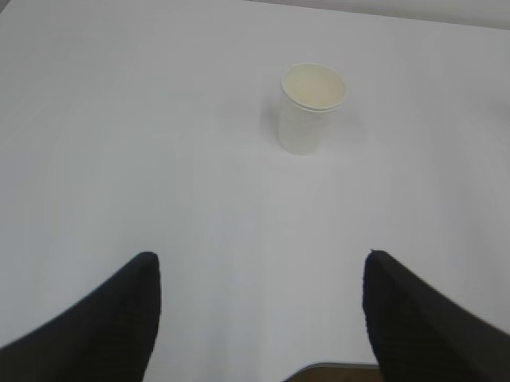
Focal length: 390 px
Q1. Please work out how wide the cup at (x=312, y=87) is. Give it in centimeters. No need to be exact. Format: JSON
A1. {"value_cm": 6}

